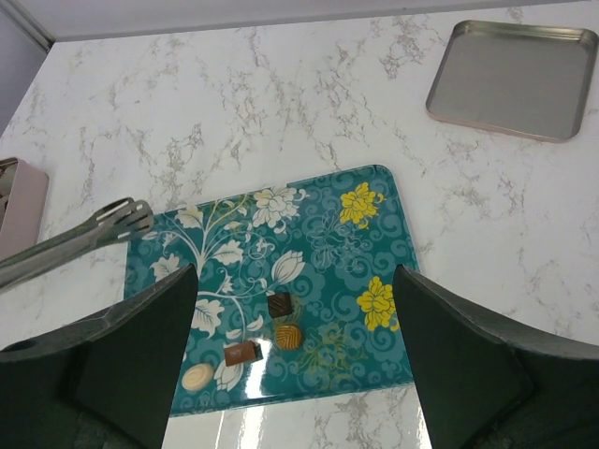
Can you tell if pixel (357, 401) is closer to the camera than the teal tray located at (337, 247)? Yes
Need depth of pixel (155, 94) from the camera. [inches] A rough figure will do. 26 inches
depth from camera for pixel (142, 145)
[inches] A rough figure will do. 24 inches
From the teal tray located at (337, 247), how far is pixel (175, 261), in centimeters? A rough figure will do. 22 centimeters
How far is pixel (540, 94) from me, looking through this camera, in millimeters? 478 millimeters
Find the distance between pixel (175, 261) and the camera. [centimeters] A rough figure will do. 50 centimeters
